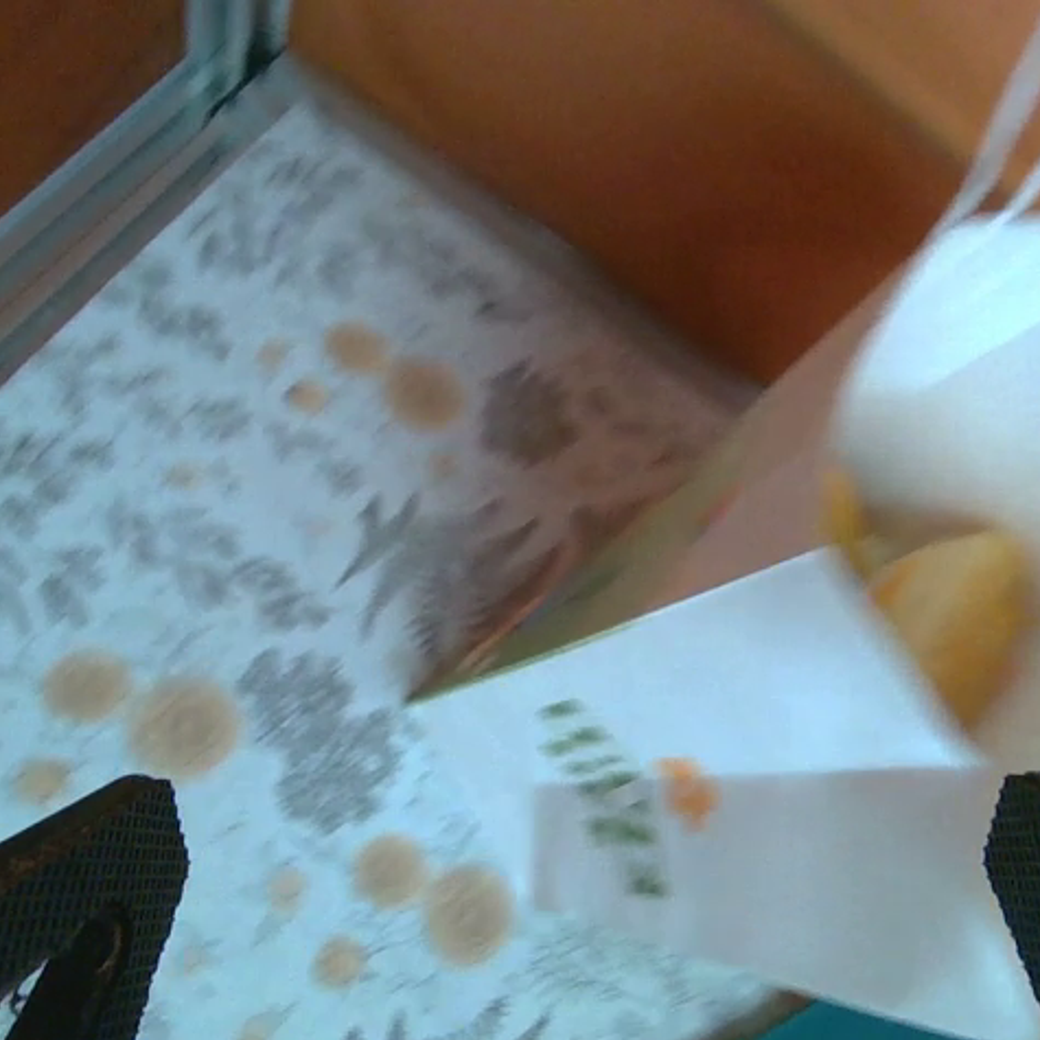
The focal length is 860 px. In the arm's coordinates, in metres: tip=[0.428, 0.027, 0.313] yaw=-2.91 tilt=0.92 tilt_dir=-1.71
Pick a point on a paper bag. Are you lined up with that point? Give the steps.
Paper bag: at (789, 745)
Going straight down, the gripper lands at: (270, 849)
Gap right in the image ≈ 0.094 m
Gap up in the image ≈ 0.022 m
Image right, in the arm's axes = (cos(yaw), sin(yaw)) = (cos(-2.91), sin(-2.91)) = (-0.973, -0.230)
Image up, in the arm's axes = (-sin(yaw), cos(yaw)) = (0.230, -0.973)
Move = gap right × image right + gap up × image up = 0.094 × (-0.973, -0.230) + 0.022 × (0.230, -0.973) = (-0.086, -0.043) m
Target = tip + move = (0.428, 0.027) + (-0.086, -0.043) = (0.342, -0.016) m
Length of the move = √((-0.086)² + (-0.043)²) = 0.096 m
Lined up (within 0.02 m)? 0.096 ≥ 0.02, so no
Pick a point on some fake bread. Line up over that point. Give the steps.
Fake bread: at (957, 607)
Going straight down, the gripper lands at: (270, 849)
Gap right in the image ≈ 0.230 m
Gap up in the image ≈ 0.088 m
Image right, in the arm's axes = (cos(yaw), sin(yaw)) = (cos(-2.91), sin(-2.91)) = (-0.973, -0.230)
Image up, in the arm's axes = (-sin(yaw), cos(yaw)) = (0.230, -0.973)
Move = gap right × image right + gap up × image up = 0.230 × (-0.973, -0.230) + 0.088 × (0.230, -0.973) = (-0.204, -0.139) m
Target = tip + move = (0.428, 0.027) + (-0.204, -0.139) = (0.224, -0.112) m
Length of the move = √((-0.204)² + (-0.139)²) = 0.247 m
Lined up before the move (within 0.02 m)? 0.247 ≥ 0.02, so no
